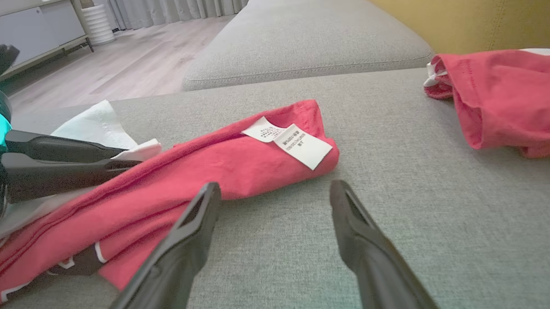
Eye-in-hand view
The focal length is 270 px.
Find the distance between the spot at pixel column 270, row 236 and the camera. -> Roughly 16.2 cm.
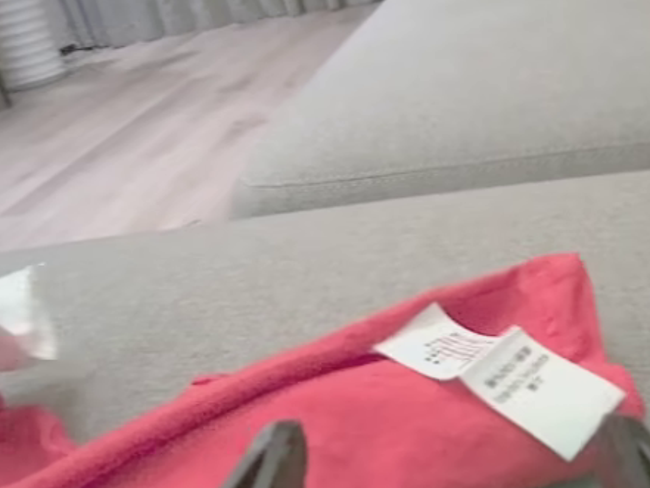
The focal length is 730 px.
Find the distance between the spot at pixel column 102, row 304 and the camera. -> Roughly 33.3 cm.
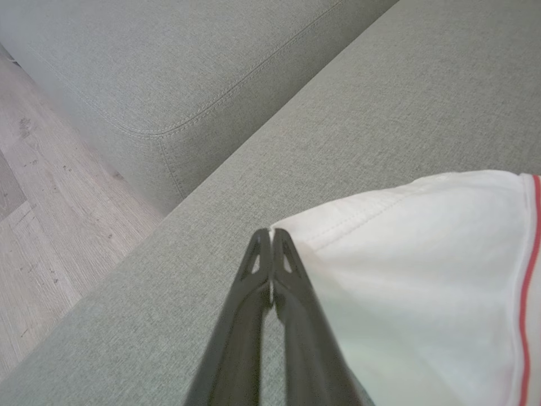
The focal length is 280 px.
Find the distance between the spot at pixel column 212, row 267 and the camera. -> Roughly 18.1 cm.
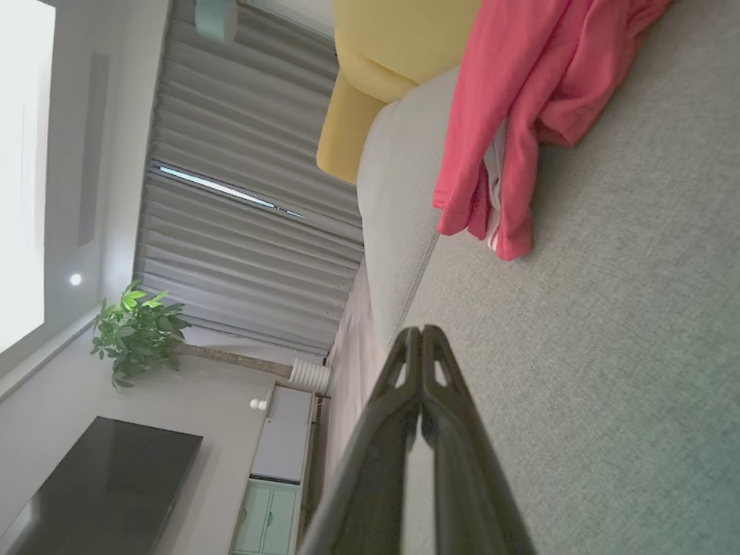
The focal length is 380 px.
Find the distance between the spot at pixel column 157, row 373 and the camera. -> Roughly 336.7 cm.
